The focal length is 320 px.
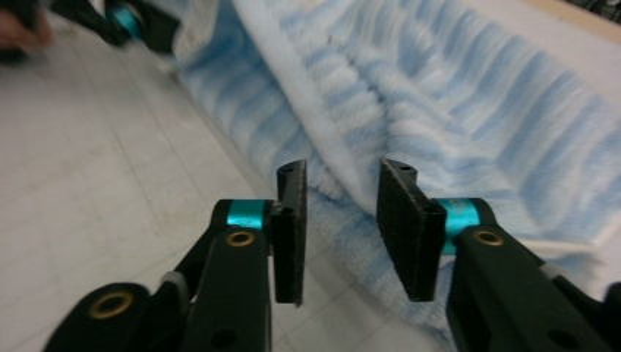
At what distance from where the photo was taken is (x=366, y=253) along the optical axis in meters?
0.13

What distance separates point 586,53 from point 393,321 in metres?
0.24

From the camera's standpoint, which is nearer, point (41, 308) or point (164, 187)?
point (41, 308)

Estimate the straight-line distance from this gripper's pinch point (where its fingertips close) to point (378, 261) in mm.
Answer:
33

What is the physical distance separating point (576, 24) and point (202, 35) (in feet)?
0.92

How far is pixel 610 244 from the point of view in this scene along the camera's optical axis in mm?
134

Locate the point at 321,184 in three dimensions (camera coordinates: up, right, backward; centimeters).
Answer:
(-0.4, 0.5, -13.7)

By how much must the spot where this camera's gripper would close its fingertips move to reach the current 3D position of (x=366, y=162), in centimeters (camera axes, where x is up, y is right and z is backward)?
(1.2, 1.6, -2.6)

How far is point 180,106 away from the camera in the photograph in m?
0.19

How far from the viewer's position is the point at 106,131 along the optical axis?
0.592 ft

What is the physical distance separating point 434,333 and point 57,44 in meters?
0.29

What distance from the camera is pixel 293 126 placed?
167 millimetres

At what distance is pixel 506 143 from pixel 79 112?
23.8 cm

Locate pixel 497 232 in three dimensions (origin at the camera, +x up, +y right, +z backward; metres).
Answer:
(-0.012, 0.040, -0.068)

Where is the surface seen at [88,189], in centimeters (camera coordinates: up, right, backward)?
(-0.7, -11.1, -15.9)

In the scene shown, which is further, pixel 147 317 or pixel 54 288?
pixel 54 288

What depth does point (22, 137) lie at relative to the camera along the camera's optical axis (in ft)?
0.58

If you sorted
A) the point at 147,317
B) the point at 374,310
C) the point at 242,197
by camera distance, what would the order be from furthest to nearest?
the point at 242,197, the point at 374,310, the point at 147,317

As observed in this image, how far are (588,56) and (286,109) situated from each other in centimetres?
22.1

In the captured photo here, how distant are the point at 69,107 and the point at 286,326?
0.18 m

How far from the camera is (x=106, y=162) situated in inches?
6.62

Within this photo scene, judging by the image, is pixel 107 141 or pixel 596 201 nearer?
pixel 596 201

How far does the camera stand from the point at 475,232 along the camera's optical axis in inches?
2.67

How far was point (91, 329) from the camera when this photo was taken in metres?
0.05

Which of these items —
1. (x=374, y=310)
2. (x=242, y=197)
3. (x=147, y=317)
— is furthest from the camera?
(x=242, y=197)

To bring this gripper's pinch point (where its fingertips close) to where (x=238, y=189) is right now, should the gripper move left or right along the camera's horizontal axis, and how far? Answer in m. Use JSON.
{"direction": "left", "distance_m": 0.045}

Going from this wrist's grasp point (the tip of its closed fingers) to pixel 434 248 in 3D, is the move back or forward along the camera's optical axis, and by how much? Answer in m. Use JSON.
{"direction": "back", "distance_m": 0.040}
